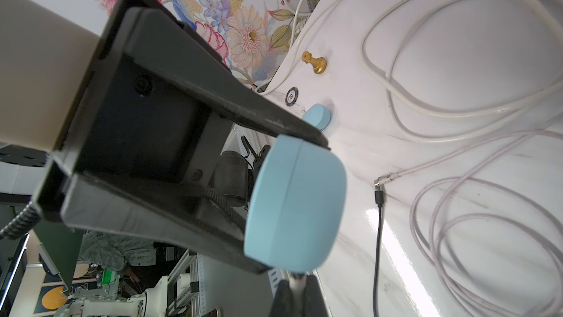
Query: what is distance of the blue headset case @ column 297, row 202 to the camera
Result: Roughly 6cm from the viewpoint.
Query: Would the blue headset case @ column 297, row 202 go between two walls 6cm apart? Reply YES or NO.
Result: YES
